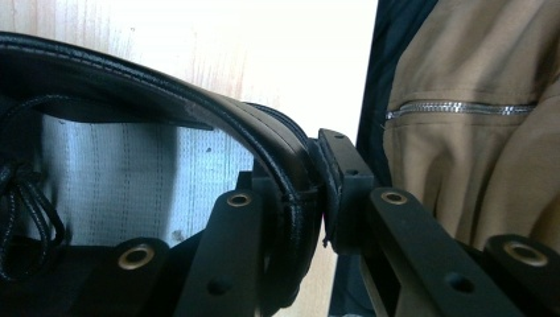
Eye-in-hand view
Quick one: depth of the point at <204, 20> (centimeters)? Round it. 19 centimeters
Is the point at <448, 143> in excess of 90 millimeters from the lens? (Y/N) Y
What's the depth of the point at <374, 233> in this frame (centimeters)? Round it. 7 centimeters
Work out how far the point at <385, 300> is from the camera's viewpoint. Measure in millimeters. 67 millimeters
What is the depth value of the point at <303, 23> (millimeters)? 191 millimeters
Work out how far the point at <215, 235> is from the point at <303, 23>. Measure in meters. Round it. 0.17 meters
